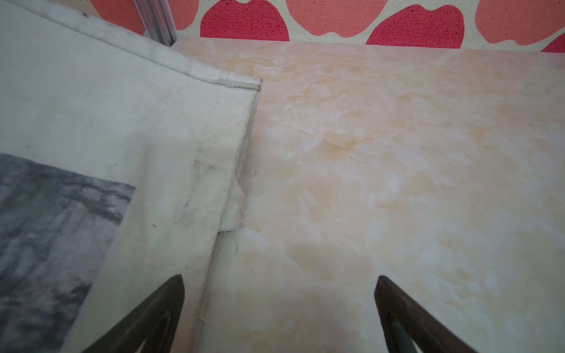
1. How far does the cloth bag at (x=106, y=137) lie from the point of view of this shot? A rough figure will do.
About 4 inches.
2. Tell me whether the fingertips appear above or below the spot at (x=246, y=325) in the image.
Above.
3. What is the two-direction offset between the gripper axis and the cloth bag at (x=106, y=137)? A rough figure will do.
Left 4 inches / up 2 inches.
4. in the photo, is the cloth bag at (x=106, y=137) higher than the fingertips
Yes.
